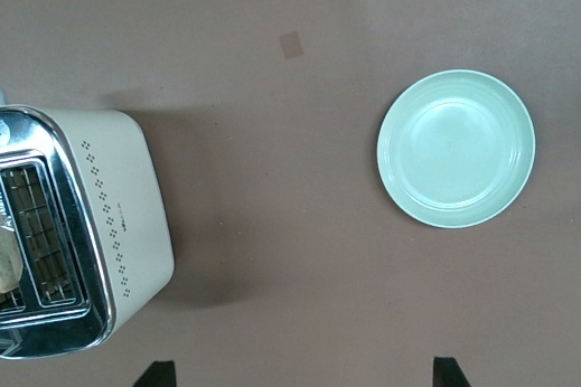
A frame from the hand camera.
Quick check: how far is the pale mint-green plate at (457, 138) from the toaster at (68, 175)? Use a full sentence.

The real-world distance between the pale mint-green plate at (457, 138) and the toaster at (68, 175) is approximately 17.4 inches.

Set the gripper width for the pale mint-green plate: how wide is it? Use a full sentence.

To fit around the pale mint-green plate, the fingers should spread 7.9 inches.

The pale mint-green plate and the toaster: which is further from the camera? Use a full sentence.

Comparing the pale mint-green plate with the toaster, the object at greater depth is the pale mint-green plate.

